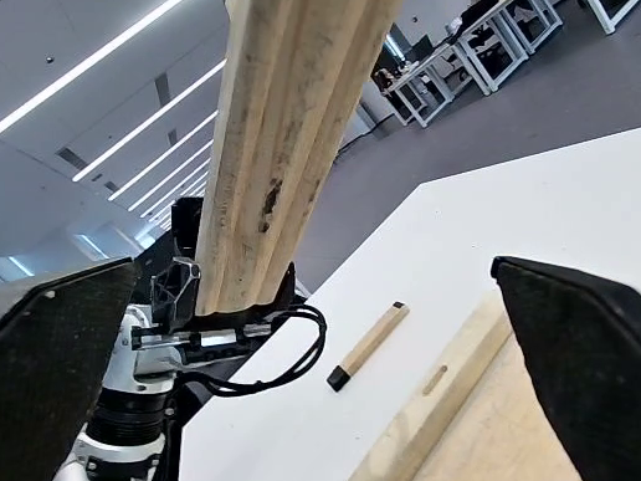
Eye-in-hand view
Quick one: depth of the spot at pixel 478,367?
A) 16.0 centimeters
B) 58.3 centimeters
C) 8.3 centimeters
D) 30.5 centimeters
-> D)
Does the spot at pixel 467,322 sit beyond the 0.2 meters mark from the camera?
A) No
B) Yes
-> B)
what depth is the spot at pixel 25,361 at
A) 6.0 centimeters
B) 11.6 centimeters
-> A)
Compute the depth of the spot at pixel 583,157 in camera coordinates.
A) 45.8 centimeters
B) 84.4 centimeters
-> A)
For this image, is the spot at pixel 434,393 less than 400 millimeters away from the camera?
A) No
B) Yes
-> B)
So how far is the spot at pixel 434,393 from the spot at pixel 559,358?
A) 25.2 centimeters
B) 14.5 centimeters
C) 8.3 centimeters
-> A)
